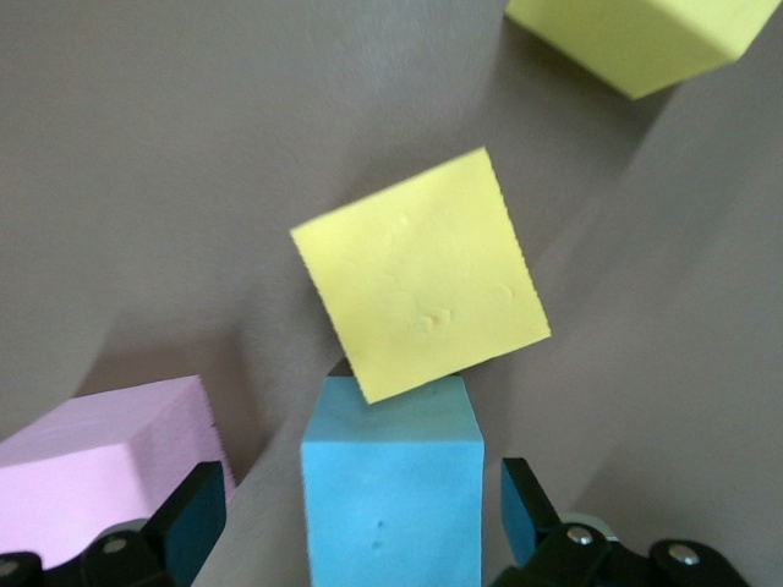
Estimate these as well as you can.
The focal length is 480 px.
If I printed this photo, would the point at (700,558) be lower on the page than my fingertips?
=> Yes
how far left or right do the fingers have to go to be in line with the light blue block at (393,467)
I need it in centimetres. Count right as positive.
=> 1.0
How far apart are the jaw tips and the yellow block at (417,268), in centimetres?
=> 7.5
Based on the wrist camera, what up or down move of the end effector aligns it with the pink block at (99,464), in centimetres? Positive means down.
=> -0.5
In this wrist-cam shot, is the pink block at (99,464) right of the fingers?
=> No
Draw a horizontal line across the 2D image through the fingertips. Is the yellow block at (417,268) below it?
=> No
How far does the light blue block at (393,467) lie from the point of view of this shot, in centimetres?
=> 14.8
